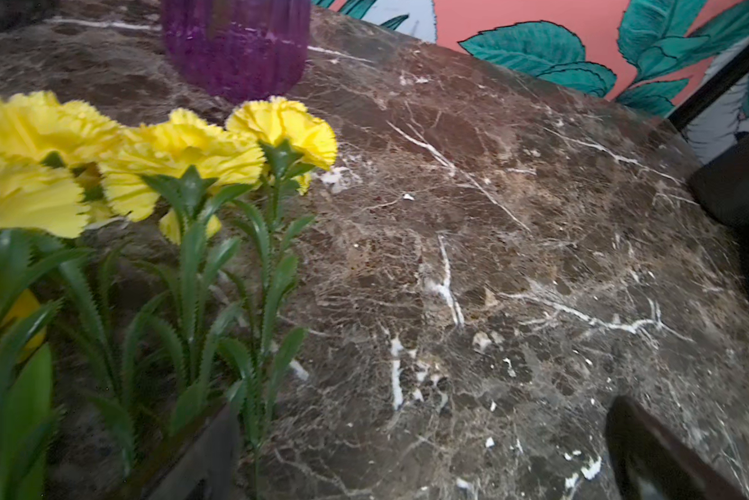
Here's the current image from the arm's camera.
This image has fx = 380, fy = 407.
To avoid the yellow flower at (276, 120), the gripper should sidestep right.
Given the location of the yellow carnation at (171, 145), the move that brings the yellow flower at (276, 120) there in camera terms is 3.4 cm left, 2.2 cm down and 4.8 cm back.
